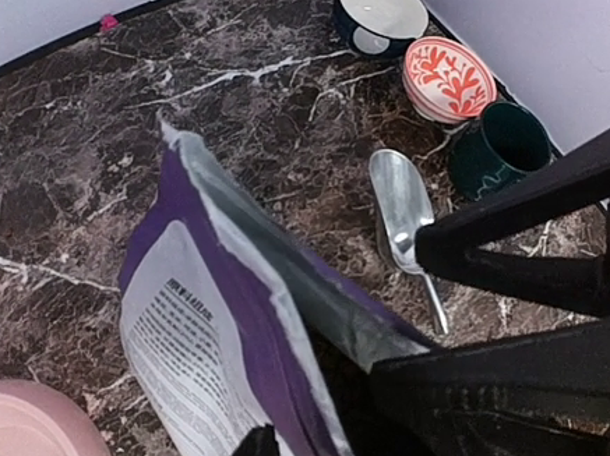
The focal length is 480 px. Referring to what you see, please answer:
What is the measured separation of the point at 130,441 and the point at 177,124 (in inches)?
11.68

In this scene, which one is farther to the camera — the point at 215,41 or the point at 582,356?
the point at 215,41

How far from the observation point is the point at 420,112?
0.522m

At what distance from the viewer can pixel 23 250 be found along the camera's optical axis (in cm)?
37.9

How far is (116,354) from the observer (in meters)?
0.367

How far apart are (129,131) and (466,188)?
1.158 ft

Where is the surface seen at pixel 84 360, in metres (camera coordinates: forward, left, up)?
(0.359, 0.183, -0.111)

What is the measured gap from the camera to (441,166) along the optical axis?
0.512 m

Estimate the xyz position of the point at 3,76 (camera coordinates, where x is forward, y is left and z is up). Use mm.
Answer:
(434, 332, 156)

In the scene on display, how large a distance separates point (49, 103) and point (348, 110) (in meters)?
0.322

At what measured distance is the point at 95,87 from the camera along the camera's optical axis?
454 mm

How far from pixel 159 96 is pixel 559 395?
47.0cm

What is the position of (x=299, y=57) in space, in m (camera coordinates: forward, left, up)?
(0.527, 0.008, 0.195)

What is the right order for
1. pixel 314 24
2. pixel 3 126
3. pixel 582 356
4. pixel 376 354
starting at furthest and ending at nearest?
pixel 314 24
pixel 3 126
pixel 376 354
pixel 582 356

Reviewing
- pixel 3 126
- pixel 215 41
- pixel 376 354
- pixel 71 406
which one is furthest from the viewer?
pixel 215 41

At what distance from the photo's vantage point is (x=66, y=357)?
1.168 feet

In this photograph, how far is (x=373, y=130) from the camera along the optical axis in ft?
1.673

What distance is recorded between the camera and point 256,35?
0.527 meters

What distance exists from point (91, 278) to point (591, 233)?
561 millimetres

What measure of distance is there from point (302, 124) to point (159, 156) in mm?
150

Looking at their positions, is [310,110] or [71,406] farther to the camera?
[310,110]

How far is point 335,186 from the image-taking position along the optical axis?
18.61 inches

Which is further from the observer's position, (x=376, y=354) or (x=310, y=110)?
(x=310, y=110)
